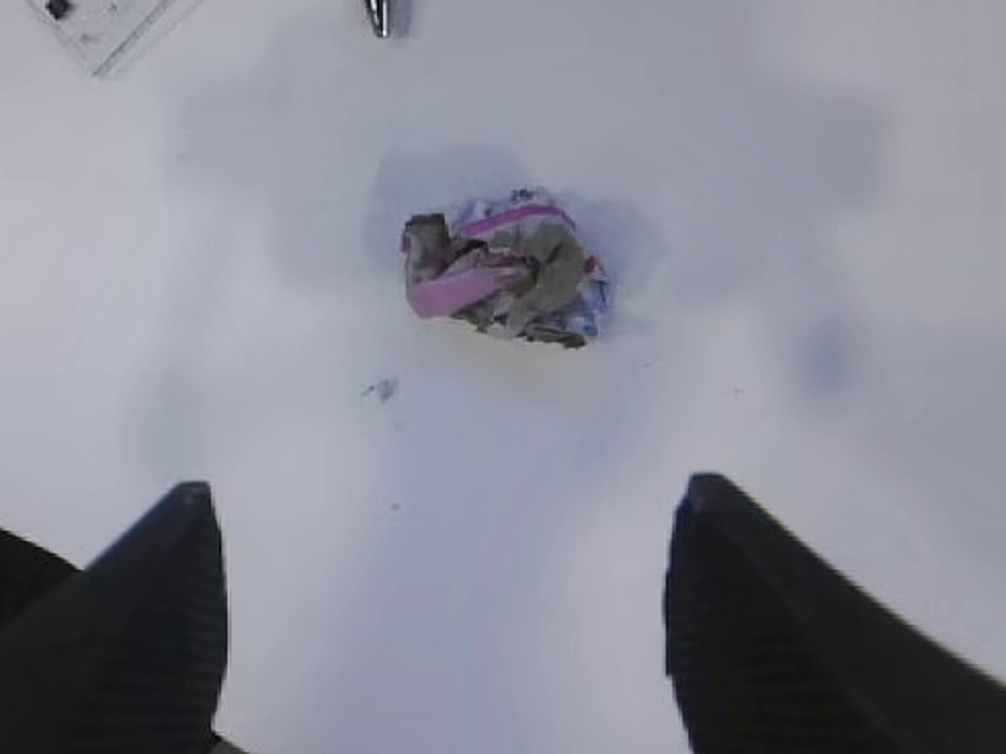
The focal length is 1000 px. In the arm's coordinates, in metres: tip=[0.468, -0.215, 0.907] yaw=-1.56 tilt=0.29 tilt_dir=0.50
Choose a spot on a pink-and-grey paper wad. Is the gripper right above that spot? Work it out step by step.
Pink-and-grey paper wad: pixel (498, 269)
Going straight down, the gripper lands at: (492, 335)
Error right in the image ≈ 0.001 m
Error up in the image ≈ 0.015 m
Image right, in the arm's axes = (cos(yaw), sin(yaw)) = (cos(-1.56), sin(-1.56)) = (0.011, -1.000)
Image up, in the arm's axes = (-sin(yaw), cos(yaw)) = (1.000, 0.011)
Move = error right · image right + error up · image up = 0.001 · (0.011, -1.000) + 0.015 · (1.000, 0.011) = (0.015, -0.001) m
Goal = tip + move = (0.468, -0.215) + (0.015, -0.001) = (0.483, -0.216) m
Distance to move = √(0.015² + (-0.001)²) = 0.015 m
Lined up (within 0.02 m)? 0.015 < 0.02, so yes
